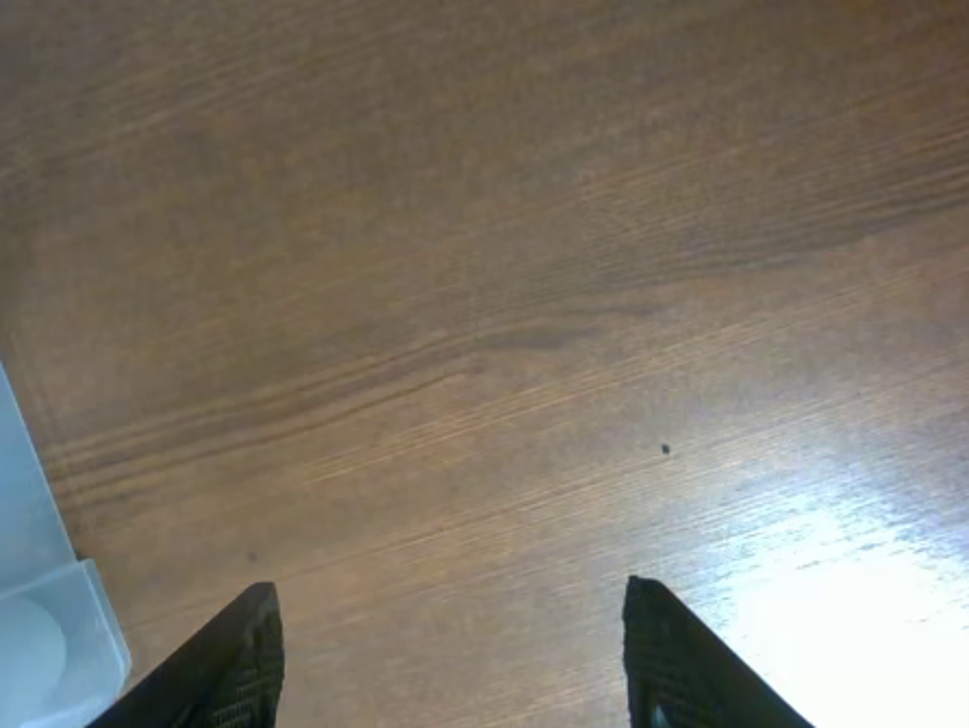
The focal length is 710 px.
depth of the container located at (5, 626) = 302 millimeters
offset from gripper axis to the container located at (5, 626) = left: 187 millimeters and down: 158 millimeters
